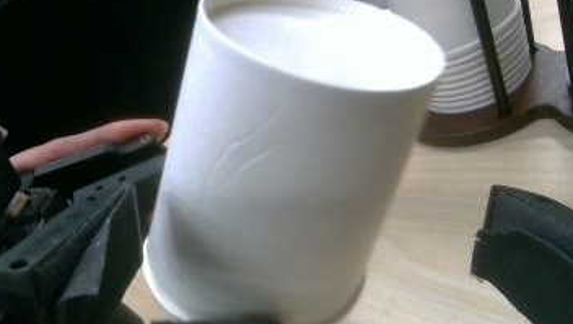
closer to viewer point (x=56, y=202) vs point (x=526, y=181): point (x=56, y=202)
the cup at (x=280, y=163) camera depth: 8 centimeters
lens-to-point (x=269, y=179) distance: 8 centimeters
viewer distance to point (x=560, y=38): 26 centimeters
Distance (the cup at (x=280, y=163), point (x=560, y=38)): 29 centimeters
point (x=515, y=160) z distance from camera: 21 centimeters
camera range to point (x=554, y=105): 21 centimeters
